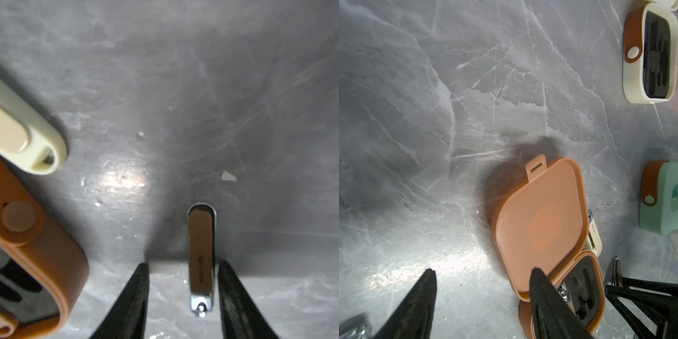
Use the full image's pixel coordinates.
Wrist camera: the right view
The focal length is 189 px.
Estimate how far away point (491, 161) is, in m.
0.160
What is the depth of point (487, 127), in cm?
15.5
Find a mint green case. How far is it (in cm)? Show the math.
Pixel: (667, 196)
Opposite edges: (661, 234), (668, 160)
Size in the image = sqrt((668 - 661)**2 + (234 - 160)**2) = 74 px
Actual size ~ 10.4 cm
Depth = focal length * actual size / size in the image = 189 * 10.4 / 74 = 26.6 cm
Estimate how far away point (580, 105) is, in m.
0.209
